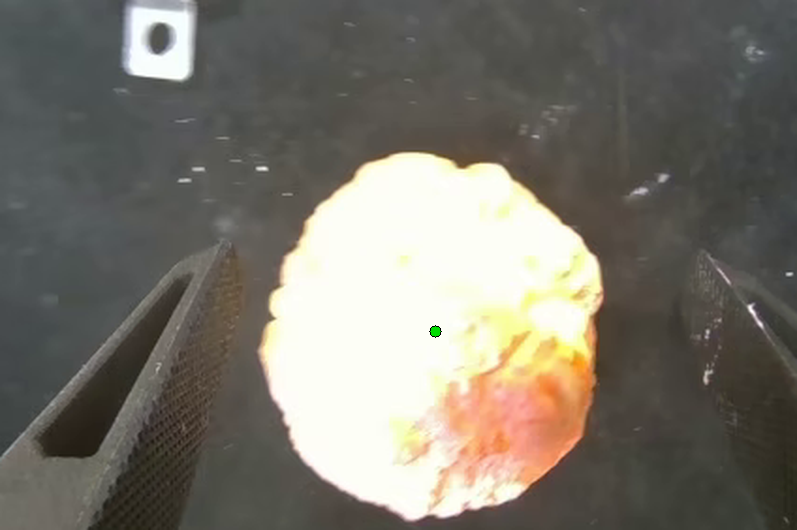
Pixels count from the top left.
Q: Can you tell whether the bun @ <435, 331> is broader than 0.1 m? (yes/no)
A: no
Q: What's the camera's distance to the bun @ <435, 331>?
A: 0.11 m
